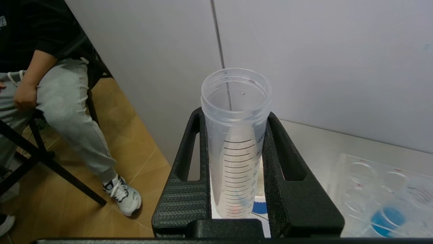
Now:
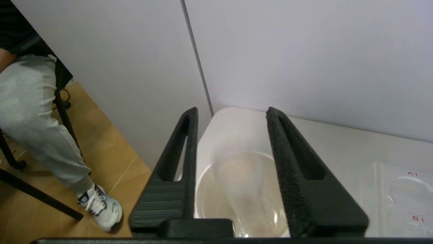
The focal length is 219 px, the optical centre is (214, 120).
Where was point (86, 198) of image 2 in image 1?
[111, 186]
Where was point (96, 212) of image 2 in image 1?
[119, 199]
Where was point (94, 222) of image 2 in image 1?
[117, 207]
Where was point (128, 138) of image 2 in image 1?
[152, 134]
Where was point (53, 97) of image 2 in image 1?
[86, 96]
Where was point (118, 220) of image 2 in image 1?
[138, 207]
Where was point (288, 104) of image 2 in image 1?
[284, 111]
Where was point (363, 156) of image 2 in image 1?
[334, 149]
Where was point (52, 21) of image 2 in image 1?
[109, 42]
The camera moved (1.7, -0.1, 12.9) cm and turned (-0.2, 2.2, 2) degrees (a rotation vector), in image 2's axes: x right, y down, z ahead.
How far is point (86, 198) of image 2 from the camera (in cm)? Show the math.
Same point in image 1: (111, 186)
Lens distortion: small
Corrected for the turn = (111, 186) rotated by (0.2, -2.2, -2) degrees = (103, 190)
Parallax in x = 103 - 86 = 17 px
Pixels from centre = 103 - 214 = -111 px
Depth = (focal length × move right - pixels from centre × move ahead) / parallax = (219 × 1.7 - (-111) × 12.9) / 17 = (372.3 - (-1431.9)) / 17 = 1804.2 / 17 = 106.1 cm
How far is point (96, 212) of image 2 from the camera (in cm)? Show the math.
Same point in image 1: (119, 199)
Lens distortion: small
Corrected for the turn = (119, 199) rotated by (0.2, -2.2, -2) degrees = (112, 203)
Parallax in x = 112 - 96 = 16 px
Pixels from centre = 112 - 214 = -102 px
Depth = (focal length × move right - pixels from centre × move ahead) / parallax = (219 × 1.7 - (-102) × 12.9) / 16 = (372.3 - (-1315.8)) / 16 = 1688.1 / 16 = 105.5 cm
